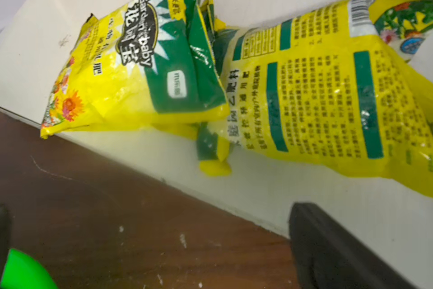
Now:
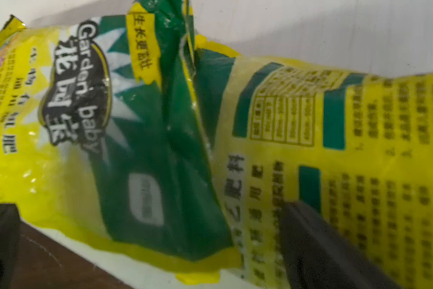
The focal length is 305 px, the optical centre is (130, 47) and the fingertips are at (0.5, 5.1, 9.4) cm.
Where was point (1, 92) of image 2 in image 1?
[90, 47]
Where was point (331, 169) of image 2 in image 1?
[283, 60]
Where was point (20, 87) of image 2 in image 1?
[102, 41]
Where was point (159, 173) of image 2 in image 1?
[184, 67]
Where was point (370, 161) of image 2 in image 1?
[302, 50]
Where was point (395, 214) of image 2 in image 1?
[314, 74]
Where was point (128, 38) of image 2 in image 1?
[168, 1]
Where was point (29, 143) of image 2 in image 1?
[109, 66]
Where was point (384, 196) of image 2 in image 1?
[309, 65]
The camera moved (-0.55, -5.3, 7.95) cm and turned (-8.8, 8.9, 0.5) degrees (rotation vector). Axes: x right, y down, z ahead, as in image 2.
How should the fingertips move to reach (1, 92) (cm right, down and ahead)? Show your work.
In image 1: (90, 47)
Lens distortion: small
Without the rotation = (90, 47) rotated by (8.8, -8.9, -0.5) degrees = (39, -1)
Disparity in y = -1 - 92 = -93 px
Pixels from centre = -1 - 47 = -48 px
Depth = (focal length · move down - pixels from centre · move ahead) / disparity = (305 · (-5.3) - (-48) · 7.95) / (-93) = (-1616.5 - (-381.6)) / (-93) = -1234.9 / (-93) = 13.3 cm
Right of the camera ≈ -5.6 cm
Down from the camera ≈ 1.8 cm
From the fingertips = (right, down, depth) - fingertips = (-5.6, 1.8, 13.3) - (0.5, 5.1, 9.4) = (-6.1, -3.3, 3.9) cm
Between the fingers? no
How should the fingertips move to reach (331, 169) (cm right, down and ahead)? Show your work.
In image 1: (283, 60)
Lens distortion: small
Without the rotation = (283, 60) rotated by (8.8, -8.9, -0.5) degrees = (228, 12)
Disparity in y = 12 - 169 = -157 px
Pixels from centre = 12 - 47 = -35 px
Depth = (focal length · move down - pixels from centre · move ahead) / disparity = (305 · (-5.3) - (-35) · 7.95) / (-157) = (-1616.5 - (-278.25)) / (-157) = -1338.25 / (-157) = 8.5 cm
Right of the camera ≈ 5.6 cm
Down from the camera ≈ 3.2 cm
From the fingertips = (right, down, depth) - fingertips = (5.6, 3.2, 8.5) - (0.5, 5.1, 9.4) = (5.1, -1.9, -0.9) cm
Between the fingers? no
